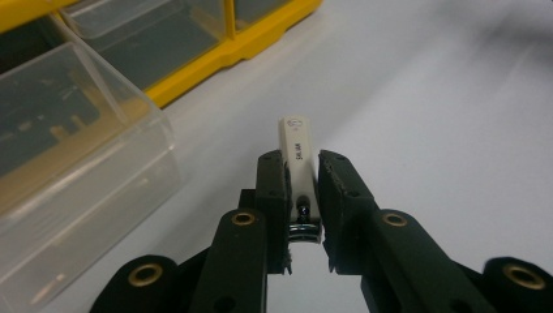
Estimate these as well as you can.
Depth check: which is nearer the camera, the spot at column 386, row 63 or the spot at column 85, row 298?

the spot at column 85, row 298

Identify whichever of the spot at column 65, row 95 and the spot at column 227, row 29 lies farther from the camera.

the spot at column 227, row 29

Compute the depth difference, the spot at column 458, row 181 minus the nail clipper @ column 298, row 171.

around 131 millimeters

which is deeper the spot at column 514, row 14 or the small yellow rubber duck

not in frame

